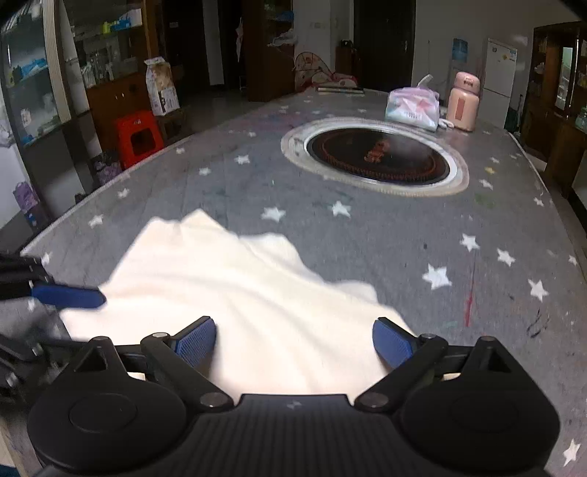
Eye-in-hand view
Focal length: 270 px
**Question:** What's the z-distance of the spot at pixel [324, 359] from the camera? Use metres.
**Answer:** 0.13 m.

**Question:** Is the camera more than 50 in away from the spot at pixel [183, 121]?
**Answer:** Yes.

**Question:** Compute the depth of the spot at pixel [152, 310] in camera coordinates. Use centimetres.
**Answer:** 15 cm.

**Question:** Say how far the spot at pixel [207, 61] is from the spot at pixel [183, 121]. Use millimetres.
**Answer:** 2853 mm.

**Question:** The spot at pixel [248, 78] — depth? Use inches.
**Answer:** 126 in.

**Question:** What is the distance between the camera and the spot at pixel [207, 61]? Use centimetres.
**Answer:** 368 cm.

